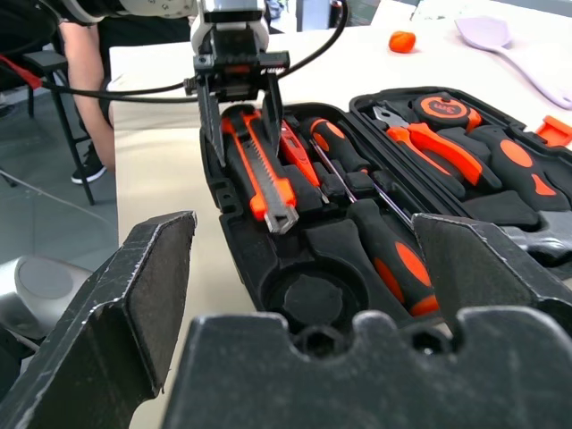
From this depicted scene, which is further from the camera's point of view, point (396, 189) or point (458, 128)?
point (458, 128)

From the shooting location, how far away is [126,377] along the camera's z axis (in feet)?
0.20

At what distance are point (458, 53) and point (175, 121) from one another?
1.511 feet

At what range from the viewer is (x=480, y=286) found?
0.07 meters

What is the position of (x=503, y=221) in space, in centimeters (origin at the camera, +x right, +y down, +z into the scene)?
(14.6, 0.6, 22.8)

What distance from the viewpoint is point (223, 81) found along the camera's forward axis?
10.61 inches

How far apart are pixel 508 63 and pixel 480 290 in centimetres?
59.3

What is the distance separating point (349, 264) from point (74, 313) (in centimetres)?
16.5

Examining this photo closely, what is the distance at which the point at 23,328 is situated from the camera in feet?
1.06

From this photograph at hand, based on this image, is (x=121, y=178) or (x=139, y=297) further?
(x=121, y=178)

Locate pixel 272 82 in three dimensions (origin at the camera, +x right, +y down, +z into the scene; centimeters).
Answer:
(-0.6, -10.0, 27.3)

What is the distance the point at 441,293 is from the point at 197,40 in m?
0.26

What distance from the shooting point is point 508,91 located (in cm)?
44.1

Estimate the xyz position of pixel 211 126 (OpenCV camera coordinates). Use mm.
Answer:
(-51, -63, 259)

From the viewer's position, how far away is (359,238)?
226 mm

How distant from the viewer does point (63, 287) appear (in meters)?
0.36

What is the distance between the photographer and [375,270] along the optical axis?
21.1cm

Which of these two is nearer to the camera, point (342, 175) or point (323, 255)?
point (323, 255)

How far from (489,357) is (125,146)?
0.37 metres

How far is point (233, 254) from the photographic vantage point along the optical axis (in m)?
0.21

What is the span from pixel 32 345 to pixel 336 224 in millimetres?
300

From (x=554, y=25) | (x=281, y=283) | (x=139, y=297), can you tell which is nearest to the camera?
(x=139, y=297)

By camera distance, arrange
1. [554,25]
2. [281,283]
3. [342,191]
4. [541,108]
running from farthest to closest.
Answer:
[554,25] > [541,108] > [342,191] > [281,283]
